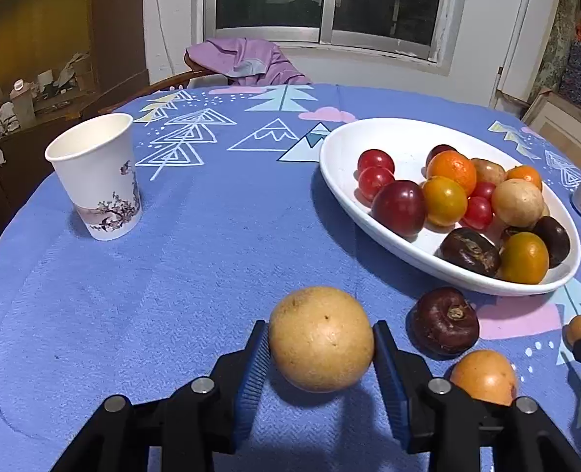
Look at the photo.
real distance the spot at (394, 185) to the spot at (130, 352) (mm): 193
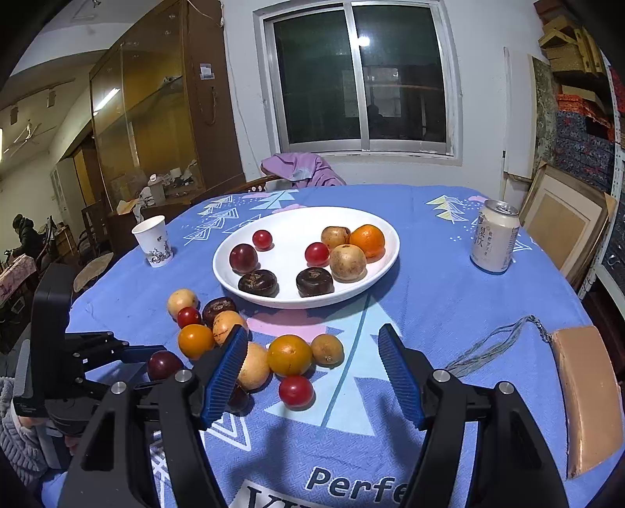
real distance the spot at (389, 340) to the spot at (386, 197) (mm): 481
